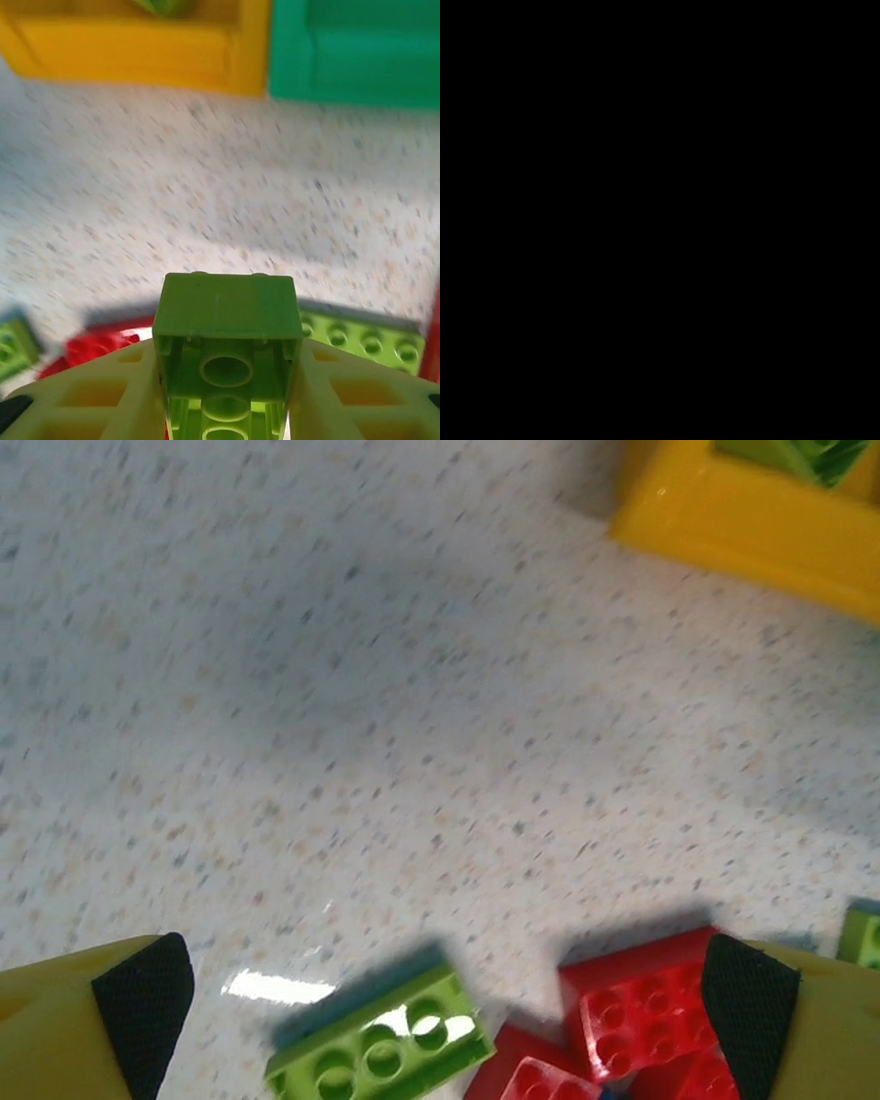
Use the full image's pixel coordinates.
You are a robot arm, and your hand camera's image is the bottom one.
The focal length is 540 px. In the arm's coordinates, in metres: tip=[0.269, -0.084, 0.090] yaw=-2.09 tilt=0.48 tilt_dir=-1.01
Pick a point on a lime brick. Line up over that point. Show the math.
Lime brick: pixel (378, 1045)
Going straight down, the gripper lands at: (389, 864)
Offset right in the image ≈ -0.005 m
Offset up in the image ≈ -0.052 m
Image right, in the arm's axes = (cos(yaw), sin(yaw)) = (cos(-2.09), sin(-2.09)) = (-0.496, -0.868)
Image up, in the arm's axes = (-sin(yaw), cos(yaw)) = (0.868, -0.496)
Move = offset right × image right + offset up × image up = -0.005 × (-0.496, -0.868) + (-0.052) × (0.868, -0.496) = (-0.043, 0.030) m
Goal = tip + move = (0.269, -0.084) + (-0.043, 0.030) = (0.226, -0.054) m
Distance to move = √((-0.043)² + 0.030²) = 0.052 m
Already lined up (within 0.02 m)? 0.052 ≥ 0.02, so no
